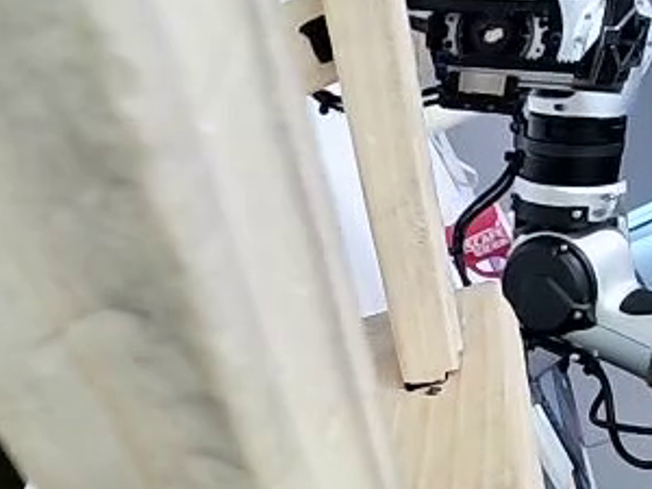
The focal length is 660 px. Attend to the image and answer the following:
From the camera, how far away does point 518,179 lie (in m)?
0.450

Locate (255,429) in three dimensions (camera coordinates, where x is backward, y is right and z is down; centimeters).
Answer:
(-4.3, -0.5, 1.2)

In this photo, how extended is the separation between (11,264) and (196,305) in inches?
0.43

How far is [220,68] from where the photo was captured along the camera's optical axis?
47 mm

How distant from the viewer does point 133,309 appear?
4.0 cm

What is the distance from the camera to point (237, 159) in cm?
4.5

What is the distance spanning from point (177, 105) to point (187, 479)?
2.4 cm

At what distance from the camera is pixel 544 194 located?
1.433 ft

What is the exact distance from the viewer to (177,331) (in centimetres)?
4.0

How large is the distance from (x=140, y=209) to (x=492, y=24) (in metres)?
0.322

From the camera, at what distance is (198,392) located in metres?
0.042

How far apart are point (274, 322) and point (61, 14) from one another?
21 millimetres

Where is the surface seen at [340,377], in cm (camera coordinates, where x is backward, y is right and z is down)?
(-5.1, 0.1, 1.1)

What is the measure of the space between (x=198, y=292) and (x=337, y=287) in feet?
0.063

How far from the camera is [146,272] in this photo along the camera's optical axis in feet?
0.128

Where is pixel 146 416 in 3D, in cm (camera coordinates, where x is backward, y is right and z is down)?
(-4.3, -1.2, 1.1)

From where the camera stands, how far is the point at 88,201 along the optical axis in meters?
0.038
